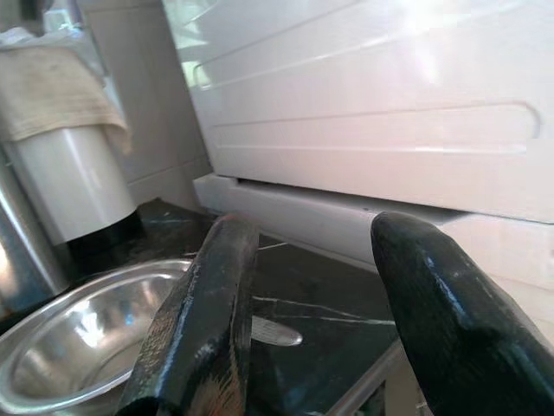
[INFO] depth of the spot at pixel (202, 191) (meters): 0.630
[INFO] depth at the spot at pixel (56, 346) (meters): 0.237
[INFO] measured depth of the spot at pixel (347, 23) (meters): 0.292
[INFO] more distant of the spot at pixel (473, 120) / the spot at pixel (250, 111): spot at pixel (250, 111)
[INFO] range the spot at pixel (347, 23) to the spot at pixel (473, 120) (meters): 0.132
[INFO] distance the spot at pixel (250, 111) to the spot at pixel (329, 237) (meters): 0.187
